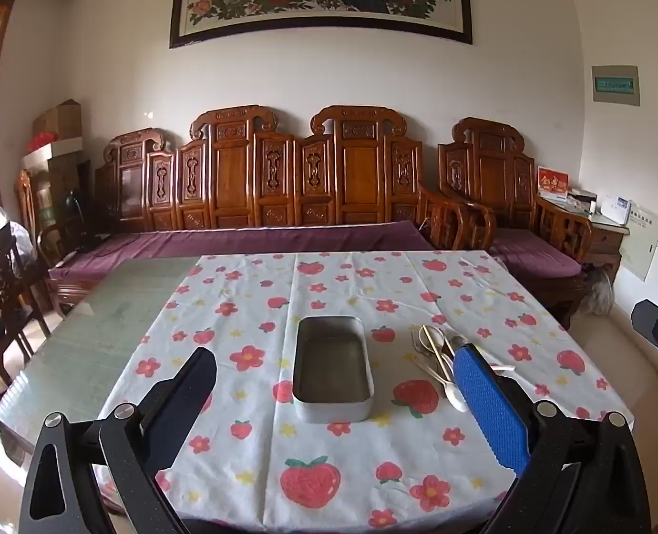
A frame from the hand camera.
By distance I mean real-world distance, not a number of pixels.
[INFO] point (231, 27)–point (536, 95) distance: 1.9 meters
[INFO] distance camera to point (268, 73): 1.3 meters
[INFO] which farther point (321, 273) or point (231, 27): point (231, 27)
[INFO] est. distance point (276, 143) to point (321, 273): 1.0 meters
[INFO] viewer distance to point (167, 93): 1.3 meters
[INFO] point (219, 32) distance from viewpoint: 1.2 meters
